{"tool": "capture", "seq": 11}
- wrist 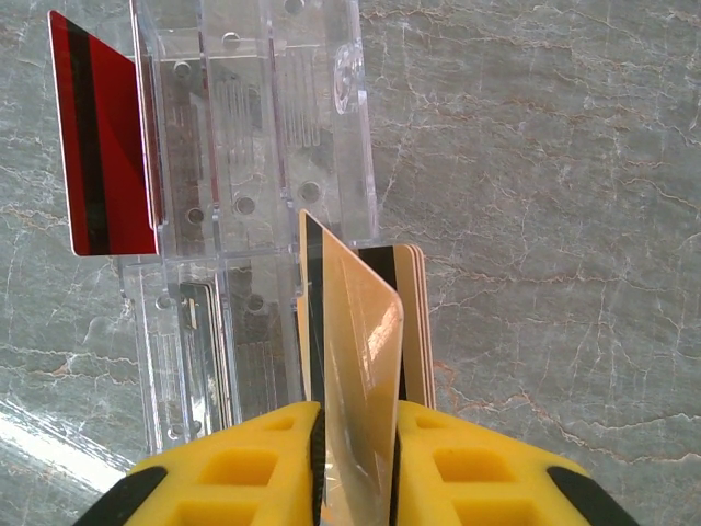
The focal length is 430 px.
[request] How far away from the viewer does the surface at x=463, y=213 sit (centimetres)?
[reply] 21.5
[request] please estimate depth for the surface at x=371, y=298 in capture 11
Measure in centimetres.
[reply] 7.9
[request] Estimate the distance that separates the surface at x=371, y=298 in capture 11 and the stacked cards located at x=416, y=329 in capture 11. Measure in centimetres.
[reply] 3.6
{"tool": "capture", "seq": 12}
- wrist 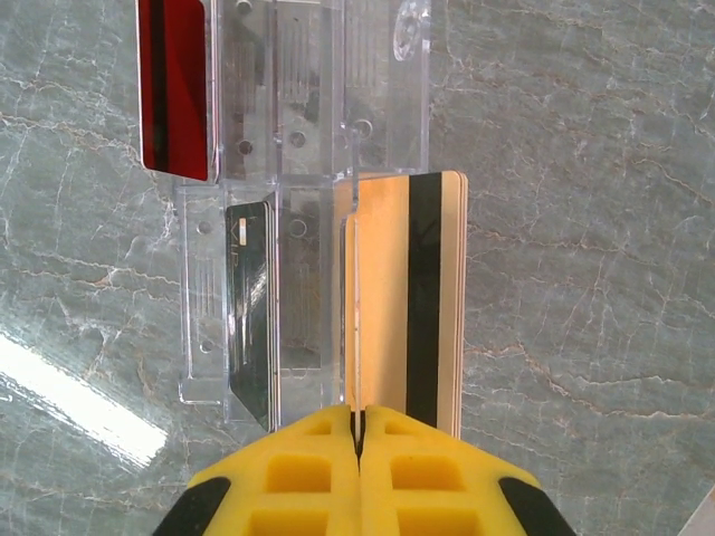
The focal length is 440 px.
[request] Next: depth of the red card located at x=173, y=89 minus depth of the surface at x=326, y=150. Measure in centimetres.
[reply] -5.2
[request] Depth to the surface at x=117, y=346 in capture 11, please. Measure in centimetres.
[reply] 20.2
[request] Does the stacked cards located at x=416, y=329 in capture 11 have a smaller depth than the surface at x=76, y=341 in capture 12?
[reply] yes
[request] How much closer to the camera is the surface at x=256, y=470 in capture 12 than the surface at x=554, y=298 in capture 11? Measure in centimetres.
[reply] 15.4
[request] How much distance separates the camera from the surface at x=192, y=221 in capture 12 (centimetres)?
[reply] 22.2
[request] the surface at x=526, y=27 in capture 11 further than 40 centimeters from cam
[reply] no
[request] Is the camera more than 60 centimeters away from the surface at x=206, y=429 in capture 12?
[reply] no
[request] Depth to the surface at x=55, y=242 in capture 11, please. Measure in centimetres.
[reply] 19.9
